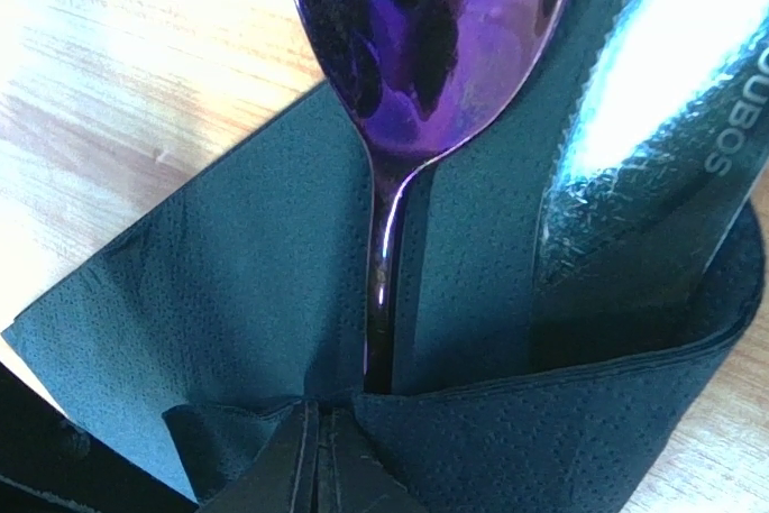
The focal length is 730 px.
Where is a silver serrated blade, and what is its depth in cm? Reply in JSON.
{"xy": [740, 6], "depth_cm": 7.2}
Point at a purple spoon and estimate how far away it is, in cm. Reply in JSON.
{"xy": [426, 8], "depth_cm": 8.8}
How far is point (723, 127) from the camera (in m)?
0.079
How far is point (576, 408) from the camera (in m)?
0.104
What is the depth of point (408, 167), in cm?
10.2
